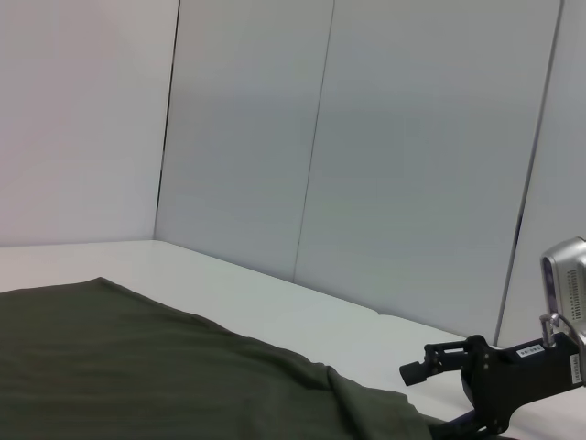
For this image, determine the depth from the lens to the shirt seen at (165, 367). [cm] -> 58.2 cm
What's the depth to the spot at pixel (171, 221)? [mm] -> 1193 mm
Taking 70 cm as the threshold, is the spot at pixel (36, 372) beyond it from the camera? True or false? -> False
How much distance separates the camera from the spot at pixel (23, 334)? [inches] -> 24.2 in
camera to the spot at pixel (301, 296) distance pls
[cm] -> 94.4 cm
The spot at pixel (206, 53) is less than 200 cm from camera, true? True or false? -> True
